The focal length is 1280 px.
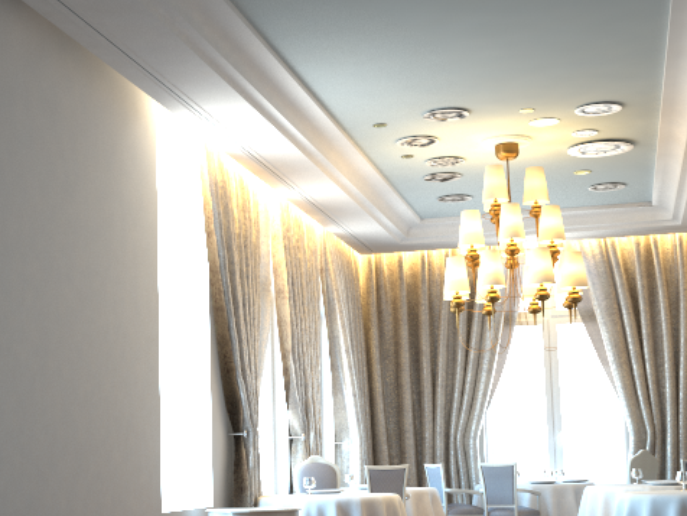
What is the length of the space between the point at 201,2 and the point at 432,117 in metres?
3.85

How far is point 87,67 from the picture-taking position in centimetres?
946

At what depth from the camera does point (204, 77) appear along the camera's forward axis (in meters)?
9.69

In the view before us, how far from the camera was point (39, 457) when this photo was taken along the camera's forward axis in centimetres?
819

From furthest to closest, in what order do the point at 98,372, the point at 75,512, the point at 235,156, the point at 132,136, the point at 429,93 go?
the point at 235,156 → the point at 429,93 → the point at 132,136 → the point at 98,372 → the point at 75,512

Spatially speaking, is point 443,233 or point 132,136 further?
point 443,233

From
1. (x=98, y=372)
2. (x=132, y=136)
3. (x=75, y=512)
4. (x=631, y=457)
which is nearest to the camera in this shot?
(x=75, y=512)

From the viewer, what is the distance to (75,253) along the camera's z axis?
9.00m

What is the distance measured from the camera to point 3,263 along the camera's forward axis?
311 inches

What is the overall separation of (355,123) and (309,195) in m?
2.06

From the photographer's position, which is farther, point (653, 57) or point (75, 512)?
point (653, 57)

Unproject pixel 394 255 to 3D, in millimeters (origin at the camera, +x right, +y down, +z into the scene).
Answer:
(713, -37, 18283)

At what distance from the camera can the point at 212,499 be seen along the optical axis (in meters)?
11.7

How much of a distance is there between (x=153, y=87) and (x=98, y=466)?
294cm

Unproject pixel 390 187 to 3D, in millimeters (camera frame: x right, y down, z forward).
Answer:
(530, -812, 14930)

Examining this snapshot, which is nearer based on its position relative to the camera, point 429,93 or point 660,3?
point 660,3

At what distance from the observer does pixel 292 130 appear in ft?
38.0

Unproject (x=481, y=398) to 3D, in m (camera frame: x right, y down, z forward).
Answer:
(1.85, 1.90, 17.50)

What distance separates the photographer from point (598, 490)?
46.3ft

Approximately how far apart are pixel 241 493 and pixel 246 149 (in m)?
3.24

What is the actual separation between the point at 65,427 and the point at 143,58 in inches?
106

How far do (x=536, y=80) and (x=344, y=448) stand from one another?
7230 mm

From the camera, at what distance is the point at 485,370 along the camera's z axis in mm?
17564
